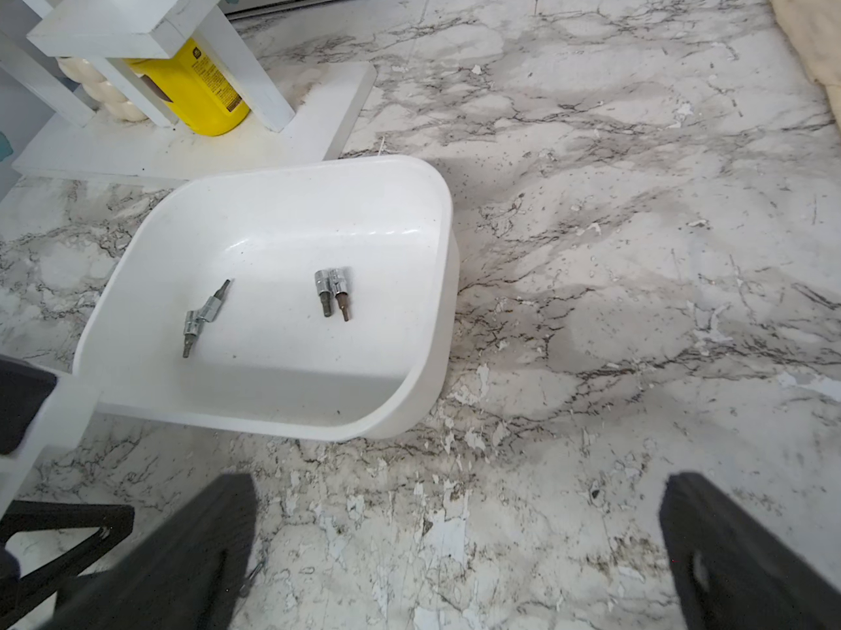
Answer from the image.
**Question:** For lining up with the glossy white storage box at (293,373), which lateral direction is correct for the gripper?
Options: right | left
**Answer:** left

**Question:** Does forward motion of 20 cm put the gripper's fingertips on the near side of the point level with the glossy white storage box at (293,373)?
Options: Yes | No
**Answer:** No

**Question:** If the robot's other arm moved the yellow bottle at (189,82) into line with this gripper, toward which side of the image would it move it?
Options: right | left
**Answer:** right

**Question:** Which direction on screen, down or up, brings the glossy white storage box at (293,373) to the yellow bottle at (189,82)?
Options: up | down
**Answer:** up

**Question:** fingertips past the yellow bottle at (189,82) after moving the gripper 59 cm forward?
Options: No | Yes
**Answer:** Yes

